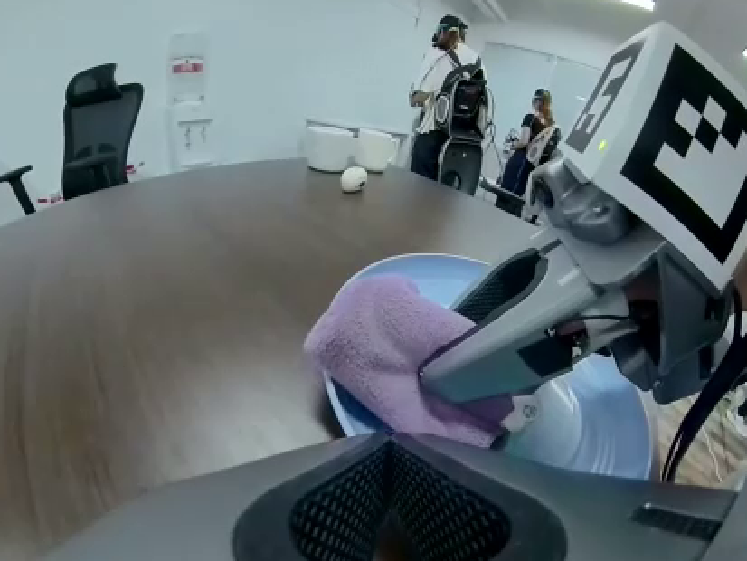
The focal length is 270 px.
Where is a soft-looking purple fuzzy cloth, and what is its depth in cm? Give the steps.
Location: (380, 330)
Edge pixels: (376, 413), (460, 316)
Size in the image = sqrt((460 - 376)**2 + (413 - 316)**2) = 128 px
True size ~ 7.0 cm
Distance = focal length * true size / size in the image = 270 * 7.0 / 128 = 14.8 cm
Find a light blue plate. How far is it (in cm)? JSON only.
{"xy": [590, 426], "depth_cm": 16.7}
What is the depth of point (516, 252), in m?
0.16
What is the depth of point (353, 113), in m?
2.85
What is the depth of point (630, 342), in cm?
10.6
